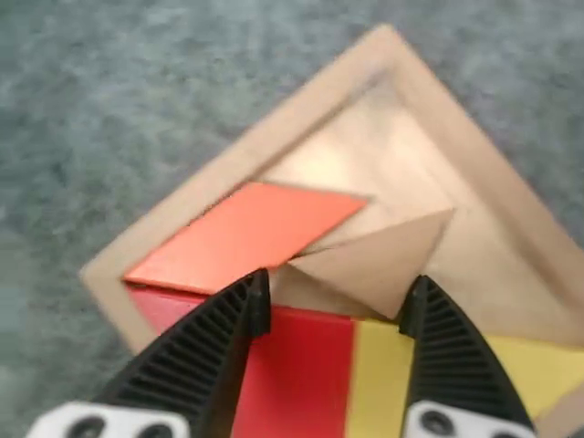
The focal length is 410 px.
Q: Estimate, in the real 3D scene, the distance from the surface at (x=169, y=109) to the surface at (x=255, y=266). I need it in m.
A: That's roughly 0.065 m.
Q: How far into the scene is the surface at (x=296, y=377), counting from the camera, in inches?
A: It's 5.4 in away.
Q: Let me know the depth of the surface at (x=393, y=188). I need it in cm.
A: It's roughly 14.1 cm from the lens.
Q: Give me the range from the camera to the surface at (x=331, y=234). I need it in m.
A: Looks like 0.143 m.
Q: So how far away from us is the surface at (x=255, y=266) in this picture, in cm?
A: 14.2 cm.
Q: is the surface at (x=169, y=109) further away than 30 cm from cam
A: no
